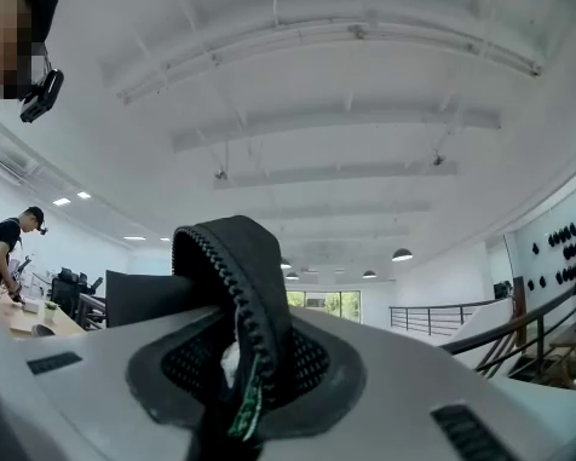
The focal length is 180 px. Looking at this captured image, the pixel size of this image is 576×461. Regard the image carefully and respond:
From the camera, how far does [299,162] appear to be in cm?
318.5

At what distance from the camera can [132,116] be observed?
5.296ft

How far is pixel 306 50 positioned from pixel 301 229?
4422mm

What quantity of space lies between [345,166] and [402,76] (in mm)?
1785

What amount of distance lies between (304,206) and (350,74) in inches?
125.60

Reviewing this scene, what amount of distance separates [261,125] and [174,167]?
5.698 ft

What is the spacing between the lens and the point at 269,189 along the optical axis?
153.08 inches

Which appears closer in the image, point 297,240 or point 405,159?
point 405,159

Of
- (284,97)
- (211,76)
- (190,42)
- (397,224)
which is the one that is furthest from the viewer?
(397,224)

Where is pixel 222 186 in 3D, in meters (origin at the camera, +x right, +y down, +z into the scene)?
(-1.448, -0.958, 3.791)

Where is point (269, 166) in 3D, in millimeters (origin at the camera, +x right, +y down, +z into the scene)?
(-329, -1190, 3263)

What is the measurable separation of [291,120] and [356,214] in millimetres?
2941

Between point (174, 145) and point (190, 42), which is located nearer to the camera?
point (190, 42)

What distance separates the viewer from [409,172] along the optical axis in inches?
129.40

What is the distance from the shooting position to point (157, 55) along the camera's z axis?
1036 millimetres

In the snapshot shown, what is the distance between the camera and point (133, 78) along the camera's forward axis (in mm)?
1188

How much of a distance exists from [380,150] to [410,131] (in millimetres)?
585

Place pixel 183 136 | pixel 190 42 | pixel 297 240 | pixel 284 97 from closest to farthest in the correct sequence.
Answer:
pixel 190 42 → pixel 284 97 → pixel 183 136 → pixel 297 240

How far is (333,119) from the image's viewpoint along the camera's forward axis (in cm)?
221.0

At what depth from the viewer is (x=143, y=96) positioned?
1.407m

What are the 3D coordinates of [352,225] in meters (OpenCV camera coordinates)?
(1.818, -0.117, 5.154)

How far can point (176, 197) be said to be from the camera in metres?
2.865

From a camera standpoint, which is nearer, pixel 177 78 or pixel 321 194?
pixel 177 78
